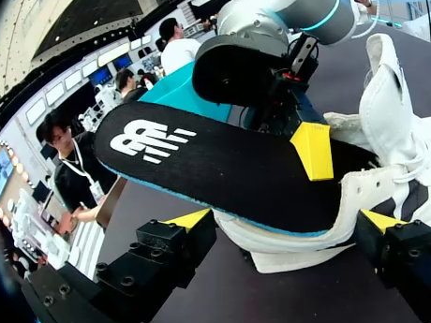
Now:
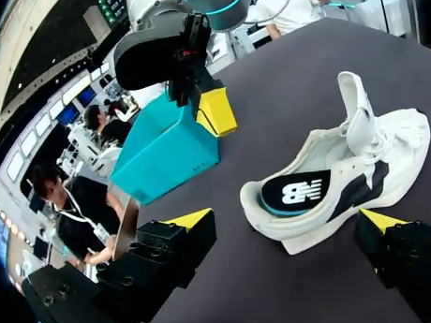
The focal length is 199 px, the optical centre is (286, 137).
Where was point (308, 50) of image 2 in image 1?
[347, 48]
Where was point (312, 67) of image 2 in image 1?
[348, 64]
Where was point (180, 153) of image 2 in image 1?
hidden
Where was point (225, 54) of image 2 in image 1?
hidden
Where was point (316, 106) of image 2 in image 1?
[344, 102]
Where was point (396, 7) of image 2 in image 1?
out of view
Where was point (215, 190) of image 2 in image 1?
hidden
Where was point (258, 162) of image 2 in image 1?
hidden
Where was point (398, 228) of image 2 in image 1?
on the gripper
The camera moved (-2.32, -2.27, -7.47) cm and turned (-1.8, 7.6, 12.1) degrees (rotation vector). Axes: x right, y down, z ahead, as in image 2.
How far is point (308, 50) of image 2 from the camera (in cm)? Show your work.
In image 1: (347, 48)
Lens distortion: too large to triangulate
Depth by eye ~ 66.5 cm
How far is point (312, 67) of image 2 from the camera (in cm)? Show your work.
In image 1: (348, 64)
Lens distortion: too large to triangulate
Depth by eye ~ 56.3 cm
